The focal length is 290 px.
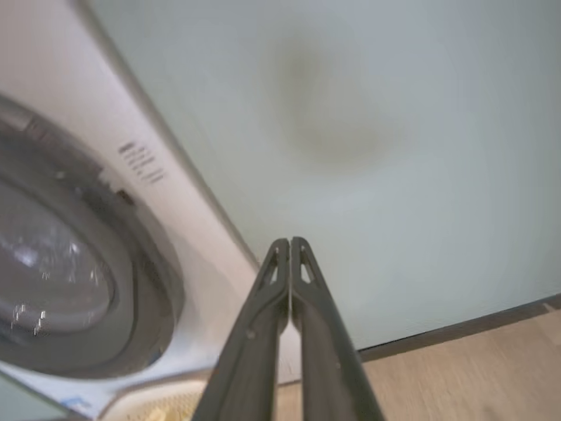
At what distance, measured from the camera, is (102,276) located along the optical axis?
1.225 feet

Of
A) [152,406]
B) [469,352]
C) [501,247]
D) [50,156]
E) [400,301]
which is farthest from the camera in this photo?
[152,406]

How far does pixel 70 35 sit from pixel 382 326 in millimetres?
517

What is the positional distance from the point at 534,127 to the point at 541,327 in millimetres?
385

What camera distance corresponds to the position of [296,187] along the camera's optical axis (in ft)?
1.029

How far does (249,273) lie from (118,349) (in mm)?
232

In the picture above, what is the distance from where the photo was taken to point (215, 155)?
0.294m

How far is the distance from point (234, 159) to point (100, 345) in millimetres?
359

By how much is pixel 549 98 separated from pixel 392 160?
164mm

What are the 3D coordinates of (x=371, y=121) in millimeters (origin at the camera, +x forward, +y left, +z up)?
(275, -88, 87)

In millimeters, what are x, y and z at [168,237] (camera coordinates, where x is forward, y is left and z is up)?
(350, 135, -33)

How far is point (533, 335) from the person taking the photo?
1.484ft

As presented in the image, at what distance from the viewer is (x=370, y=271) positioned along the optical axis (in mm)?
380

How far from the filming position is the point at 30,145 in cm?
27.1

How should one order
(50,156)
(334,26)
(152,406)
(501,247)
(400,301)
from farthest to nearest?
1. (152,406)
2. (400,301)
3. (501,247)
4. (50,156)
5. (334,26)

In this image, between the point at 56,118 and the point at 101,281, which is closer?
the point at 56,118

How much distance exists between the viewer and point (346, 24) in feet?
0.767

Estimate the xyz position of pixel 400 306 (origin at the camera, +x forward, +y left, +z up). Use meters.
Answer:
(0.420, -0.178, -0.143)

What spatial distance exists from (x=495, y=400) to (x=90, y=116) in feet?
2.117

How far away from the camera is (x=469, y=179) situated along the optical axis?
30.9 centimetres

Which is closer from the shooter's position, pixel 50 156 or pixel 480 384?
pixel 50 156

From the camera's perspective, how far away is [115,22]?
23.3 cm

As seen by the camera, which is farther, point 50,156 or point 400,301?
point 400,301
